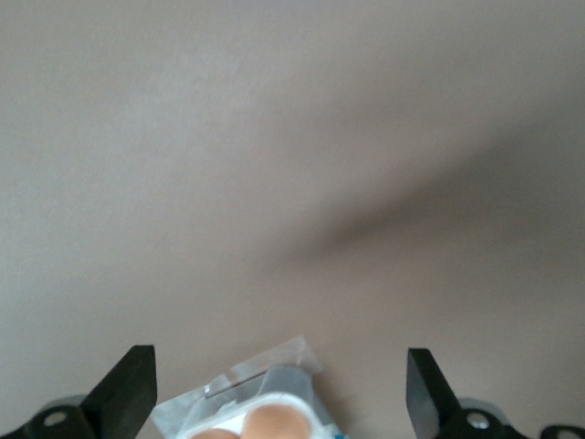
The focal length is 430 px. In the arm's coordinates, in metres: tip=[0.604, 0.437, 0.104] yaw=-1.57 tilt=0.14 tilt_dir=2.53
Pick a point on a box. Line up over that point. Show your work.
Box: pixel (250, 421)
Going straight down, the gripper lands at: (307, 259)
Error right in the image ≈ -0.033 m
Error up in the image ≈ -0.090 m
Image right, in the arm's axes = (cos(yaw), sin(yaw)) = (cos(-1.57), sin(-1.57)) = (0.001, -1.000)
Image up, in the arm's axes = (-sin(yaw), cos(yaw)) = (1.000, 0.001)
Move = error right × image right + error up × image up = -0.033 × (0.001, -1.000) + (-0.090) × (1.000, 0.001) = (-0.090, 0.033) m
Target = tip + move = (0.604, 0.437) + (-0.090, 0.033) = (0.514, 0.470) m
Distance to move = √((-0.090)² + 0.033²) = 0.096 m
Lined up to begin with (within 0.02 m)? 0.096 ≥ 0.02, so no
